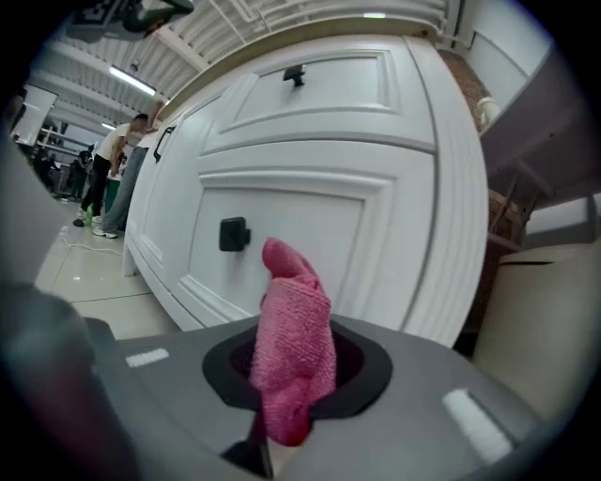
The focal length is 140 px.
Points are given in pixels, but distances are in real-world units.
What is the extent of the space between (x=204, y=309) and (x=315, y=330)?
0.145 meters

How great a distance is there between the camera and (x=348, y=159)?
96 millimetres

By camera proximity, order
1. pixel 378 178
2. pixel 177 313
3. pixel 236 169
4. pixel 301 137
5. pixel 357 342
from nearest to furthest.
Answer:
pixel 357 342
pixel 378 178
pixel 301 137
pixel 236 169
pixel 177 313

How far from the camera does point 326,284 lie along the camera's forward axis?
0.100m

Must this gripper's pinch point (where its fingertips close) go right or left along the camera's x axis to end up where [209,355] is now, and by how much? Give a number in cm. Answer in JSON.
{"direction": "left", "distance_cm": 3.4}

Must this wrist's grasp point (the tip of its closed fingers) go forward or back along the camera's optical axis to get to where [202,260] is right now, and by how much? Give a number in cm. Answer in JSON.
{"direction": "forward", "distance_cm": 4.5}

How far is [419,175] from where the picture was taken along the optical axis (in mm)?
78

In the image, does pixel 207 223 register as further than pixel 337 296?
Yes

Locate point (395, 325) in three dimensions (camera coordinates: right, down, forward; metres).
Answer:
(0.064, 0.058, 0.078)

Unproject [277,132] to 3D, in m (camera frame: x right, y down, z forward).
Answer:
(-0.024, -0.108, 0.122)

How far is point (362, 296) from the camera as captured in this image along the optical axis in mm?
88

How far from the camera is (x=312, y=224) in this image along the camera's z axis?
10.8 cm

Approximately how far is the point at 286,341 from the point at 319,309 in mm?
24

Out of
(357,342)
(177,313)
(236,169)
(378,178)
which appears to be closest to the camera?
(357,342)

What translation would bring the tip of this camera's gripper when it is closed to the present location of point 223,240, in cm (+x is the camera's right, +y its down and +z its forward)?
(-6.5, -5.3, 1.3)

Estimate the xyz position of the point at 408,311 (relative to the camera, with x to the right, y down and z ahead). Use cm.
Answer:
(7.1, 4.7, 7.5)

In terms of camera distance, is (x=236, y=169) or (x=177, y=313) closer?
(x=236, y=169)

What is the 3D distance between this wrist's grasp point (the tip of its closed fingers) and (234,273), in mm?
68

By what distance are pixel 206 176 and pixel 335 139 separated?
0.159 metres

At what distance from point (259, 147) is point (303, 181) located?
68 millimetres

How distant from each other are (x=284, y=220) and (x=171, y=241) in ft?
0.688

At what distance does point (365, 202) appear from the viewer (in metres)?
0.093

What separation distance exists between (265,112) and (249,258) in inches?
7.08

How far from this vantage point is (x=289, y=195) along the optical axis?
116mm

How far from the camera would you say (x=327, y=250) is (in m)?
0.102

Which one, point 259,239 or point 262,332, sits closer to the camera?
point 262,332

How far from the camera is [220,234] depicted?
121 millimetres
